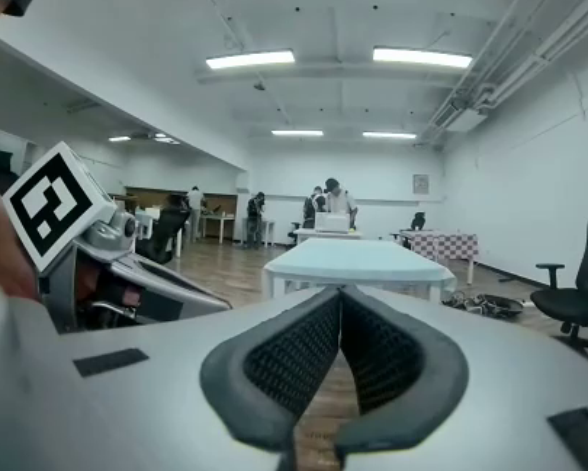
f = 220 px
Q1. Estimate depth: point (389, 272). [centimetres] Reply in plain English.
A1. Seen from the camera, point (389, 272) lies at a depth of 91cm.

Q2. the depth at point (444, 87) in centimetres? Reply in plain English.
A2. In this image, the depth of point (444, 87) is roughly 262cm.

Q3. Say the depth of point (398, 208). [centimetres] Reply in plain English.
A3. The range from the camera to point (398, 208) is 504cm.

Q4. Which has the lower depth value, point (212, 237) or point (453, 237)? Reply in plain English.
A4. Checking point (212, 237) against point (453, 237), the one with less depth is point (453, 237).

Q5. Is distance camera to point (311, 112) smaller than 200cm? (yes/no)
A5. No.

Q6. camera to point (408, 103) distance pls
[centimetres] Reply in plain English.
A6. The z-distance from the camera to point (408, 103) is 342cm.

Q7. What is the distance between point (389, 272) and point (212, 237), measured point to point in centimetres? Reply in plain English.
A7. From point (389, 272) to point (212, 237) it is 602cm.

